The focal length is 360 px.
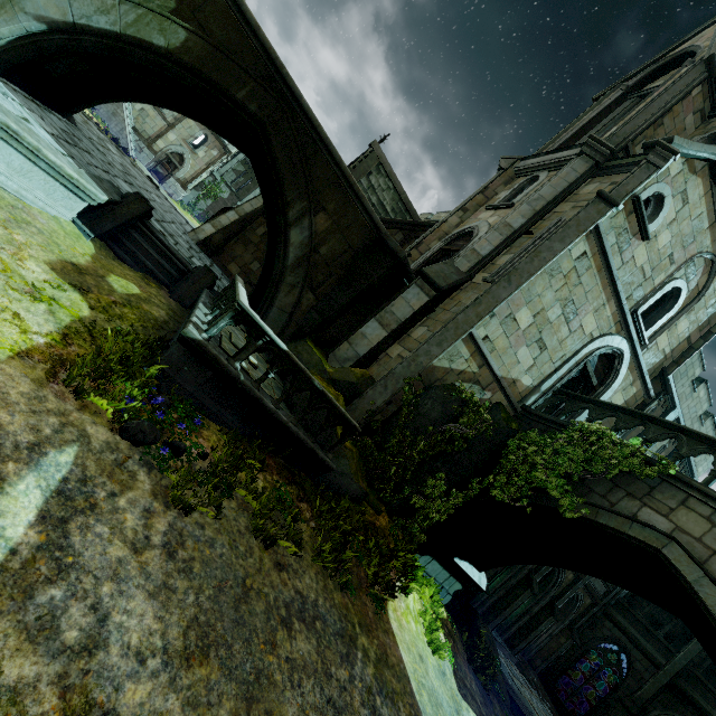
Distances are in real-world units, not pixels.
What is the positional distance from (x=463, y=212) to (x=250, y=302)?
9483 millimetres

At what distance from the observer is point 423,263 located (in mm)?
14219

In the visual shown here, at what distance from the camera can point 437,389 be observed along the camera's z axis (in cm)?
929

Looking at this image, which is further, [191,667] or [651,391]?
[651,391]

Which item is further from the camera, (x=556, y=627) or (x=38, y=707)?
(x=556, y=627)

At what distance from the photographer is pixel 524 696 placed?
14.2 metres

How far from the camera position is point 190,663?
10.9ft

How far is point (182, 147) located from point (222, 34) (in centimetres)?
3270

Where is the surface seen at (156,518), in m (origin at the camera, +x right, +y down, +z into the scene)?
(-2.31, 1.84, 4.10)

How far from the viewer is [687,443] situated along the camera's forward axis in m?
8.05

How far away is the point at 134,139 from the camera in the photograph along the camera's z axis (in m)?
33.0

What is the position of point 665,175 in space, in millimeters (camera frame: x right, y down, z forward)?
(8813, -5249, 10273)

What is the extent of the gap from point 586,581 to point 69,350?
23.5 metres

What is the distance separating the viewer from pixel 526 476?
921 cm

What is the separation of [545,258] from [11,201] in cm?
1140

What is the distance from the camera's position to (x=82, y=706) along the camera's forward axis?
2.52 m

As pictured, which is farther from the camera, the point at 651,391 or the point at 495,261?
the point at 651,391

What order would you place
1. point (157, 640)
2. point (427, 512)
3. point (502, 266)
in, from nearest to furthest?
point (157, 640) < point (427, 512) < point (502, 266)

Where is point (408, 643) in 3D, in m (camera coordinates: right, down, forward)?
(0.99, 5.55, 6.95)

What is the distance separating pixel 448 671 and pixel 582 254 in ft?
37.1

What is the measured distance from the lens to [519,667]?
57.4 feet

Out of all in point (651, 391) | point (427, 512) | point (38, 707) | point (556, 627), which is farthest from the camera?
point (556, 627)

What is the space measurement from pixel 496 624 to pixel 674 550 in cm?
1292
